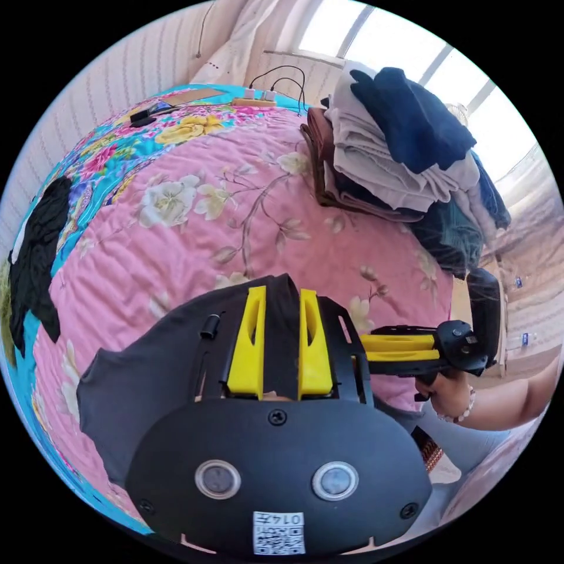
### Work out how far the surface at (151, 296) is from the camera's viewpoint. Roughly is fine.
The distance between the camera and the surface at (151, 296) comes out to 18 cm.

### Work out how far the surface at (240, 360) is from the camera's viewpoint. Roughly is fine.
The distance between the camera and the surface at (240, 360) comes out to 7 cm.

### Work out how far the surface at (208, 148) is from the camera's viewpoint. Roughly is fine.
The distance between the camera and the surface at (208, 148) comes out to 28 cm.

### Work out how far the surface at (307, 155) is from the camera's viewpoint. Roughly is fine.
The distance between the camera and the surface at (307, 155) comes out to 33 cm.

### Work out how far the surface at (361, 324) is from the camera's viewpoint. Roughly is fine.
The distance between the camera and the surface at (361, 324) comes out to 24 cm.

### Work out how far the surface at (163, 252) is from the camera's viewpoint. Roughly is fine.
The distance between the camera and the surface at (163, 252) comes out to 20 cm.

### More than 20 cm between the camera and the surface at (426, 264)?
yes

### what's the real distance the surface at (426, 264) to the surface at (151, 296)
Roughly is fine.
In the real scene, the surface at (426, 264) and the surface at (151, 296) are separated by 58 cm, point to point.

